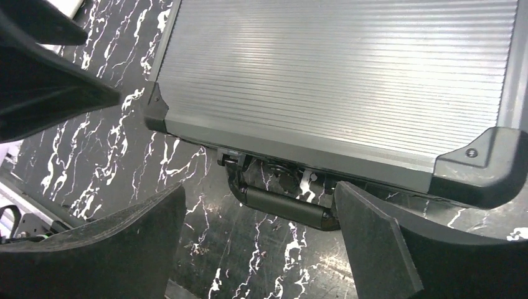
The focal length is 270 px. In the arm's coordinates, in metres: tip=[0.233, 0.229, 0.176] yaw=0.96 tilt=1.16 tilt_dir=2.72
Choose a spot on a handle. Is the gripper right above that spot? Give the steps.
Handle: pixel (309, 214)
Going straight down, the gripper lands at: (320, 202)
Gap right in the picture ≈ -0.008 m
Gap up in the picture ≈ -0.013 m
Picture right, in the arm's axes = (cos(yaw), sin(yaw)) = (cos(0.96), sin(0.96)) = (0.574, 0.819)
Picture up, in the arm's axes = (-sin(yaw), cos(yaw)) = (-0.819, 0.574)
Move = gap right × picture right + gap up × picture up = -0.008 × (0.574, 0.819) + (-0.013) × (-0.819, 0.574) = (0.006, -0.014) m
Goal = tip + move = (0.233, 0.229) + (0.006, -0.014) = (0.239, 0.215) m
Distance to move = √(0.006² + (-0.014)²) = 0.015 m
Lined up (within 0.02 m)? 0.015 < 0.02, so yes
